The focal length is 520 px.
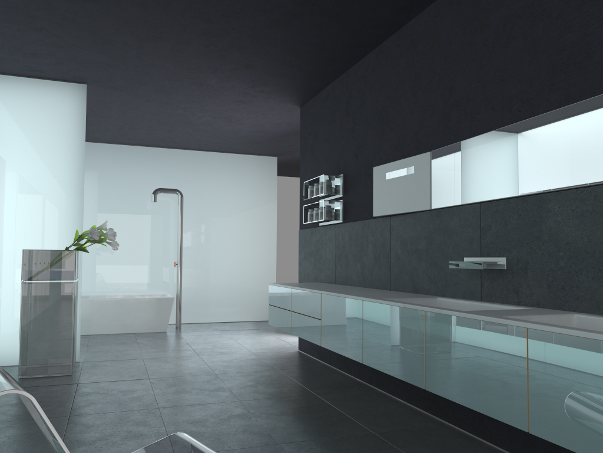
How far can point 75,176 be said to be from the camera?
7.06 meters

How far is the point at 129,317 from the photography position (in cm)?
974

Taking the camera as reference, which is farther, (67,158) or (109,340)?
(109,340)

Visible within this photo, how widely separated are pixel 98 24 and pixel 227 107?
3.04 metres

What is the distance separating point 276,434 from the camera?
4.19m

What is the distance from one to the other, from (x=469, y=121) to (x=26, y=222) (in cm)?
563

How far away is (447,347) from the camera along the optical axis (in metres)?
3.31

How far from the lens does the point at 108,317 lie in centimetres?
962

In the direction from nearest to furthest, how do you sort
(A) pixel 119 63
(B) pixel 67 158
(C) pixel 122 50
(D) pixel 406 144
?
(D) pixel 406 144, (C) pixel 122 50, (A) pixel 119 63, (B) pixel 67 158

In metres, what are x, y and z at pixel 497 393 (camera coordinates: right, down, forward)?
(1.08, 0.86, 2.88)

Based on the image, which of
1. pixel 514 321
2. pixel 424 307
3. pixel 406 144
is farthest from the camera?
pixel 406 144

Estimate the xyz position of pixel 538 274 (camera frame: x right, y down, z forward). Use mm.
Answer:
(1617, 250, 3562)

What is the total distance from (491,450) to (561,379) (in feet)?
5.45

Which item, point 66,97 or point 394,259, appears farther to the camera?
point 66,97

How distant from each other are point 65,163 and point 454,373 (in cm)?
590

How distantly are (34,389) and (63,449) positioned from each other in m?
3.89

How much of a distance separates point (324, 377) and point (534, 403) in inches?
149

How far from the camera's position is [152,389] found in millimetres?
5616

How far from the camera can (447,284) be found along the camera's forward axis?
178 inches

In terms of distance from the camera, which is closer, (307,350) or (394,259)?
(394,259)

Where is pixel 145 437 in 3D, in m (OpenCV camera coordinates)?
(-1.23, 1.56, 4.10)

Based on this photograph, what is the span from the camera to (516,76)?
12.5 feet

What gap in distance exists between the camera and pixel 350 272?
634 centimetres
